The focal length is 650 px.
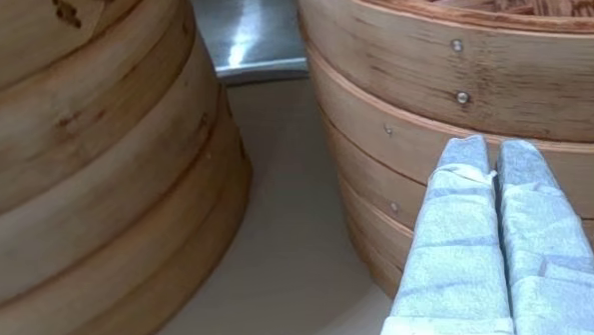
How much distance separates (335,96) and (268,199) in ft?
0.516

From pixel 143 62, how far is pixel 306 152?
0.146 meters

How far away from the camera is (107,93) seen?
0.303 meters

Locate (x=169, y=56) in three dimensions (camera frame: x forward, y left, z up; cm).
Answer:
(33.9, 6.0, 5.4)

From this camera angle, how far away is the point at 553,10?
20.3 centimetres

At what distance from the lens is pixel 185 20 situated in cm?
36.2

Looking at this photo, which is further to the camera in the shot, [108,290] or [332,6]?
[108,290]

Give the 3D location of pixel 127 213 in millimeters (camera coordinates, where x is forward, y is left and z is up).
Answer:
(328, 77, -22)

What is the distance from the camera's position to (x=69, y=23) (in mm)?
282

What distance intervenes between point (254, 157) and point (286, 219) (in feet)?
0.210

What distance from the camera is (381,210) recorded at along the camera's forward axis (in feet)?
0.956

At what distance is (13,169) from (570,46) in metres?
0.216

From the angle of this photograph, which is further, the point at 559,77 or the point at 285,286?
the point at 285,286

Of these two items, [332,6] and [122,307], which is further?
[122,307]

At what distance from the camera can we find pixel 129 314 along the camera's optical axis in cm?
34.8

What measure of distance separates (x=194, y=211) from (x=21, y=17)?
135 mm

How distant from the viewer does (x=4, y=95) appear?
270 mm

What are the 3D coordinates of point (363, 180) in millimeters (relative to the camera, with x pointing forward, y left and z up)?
(290, -30, -6)

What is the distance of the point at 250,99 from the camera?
49.3cm

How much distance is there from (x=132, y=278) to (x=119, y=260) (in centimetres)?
1.4

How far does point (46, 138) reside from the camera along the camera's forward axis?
28.5 cm
